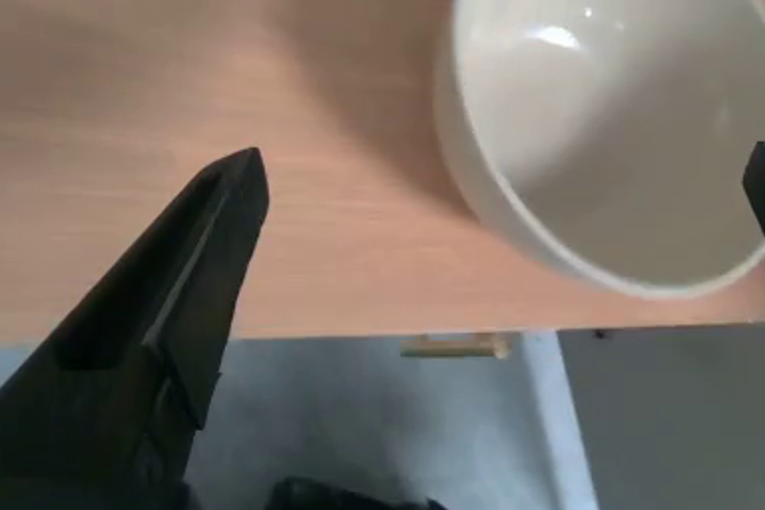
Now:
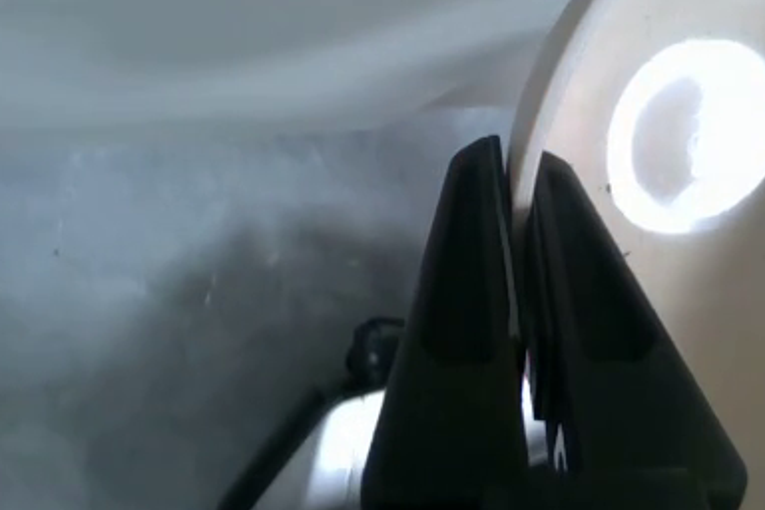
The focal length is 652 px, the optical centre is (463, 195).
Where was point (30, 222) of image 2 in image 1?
hidden
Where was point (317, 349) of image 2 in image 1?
[244, 500]
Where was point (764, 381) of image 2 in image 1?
out of view
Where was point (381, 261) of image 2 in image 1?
[306, 427]
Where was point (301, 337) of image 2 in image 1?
[232, 489]
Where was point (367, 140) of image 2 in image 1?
hidden
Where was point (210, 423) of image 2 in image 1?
out of view
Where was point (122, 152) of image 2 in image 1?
hidden
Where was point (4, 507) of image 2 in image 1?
out of view
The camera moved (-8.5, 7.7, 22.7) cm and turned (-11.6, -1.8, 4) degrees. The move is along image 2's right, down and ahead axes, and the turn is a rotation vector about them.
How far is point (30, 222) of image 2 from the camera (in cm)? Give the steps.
Match in image 1: hidden, so can't triangulate
Estimated depth ≈ 63.0 cm
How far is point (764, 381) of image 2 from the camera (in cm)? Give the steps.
Match in image 1: out of view, so can't triangulate
Estimated depth ≈ 16.2 cm
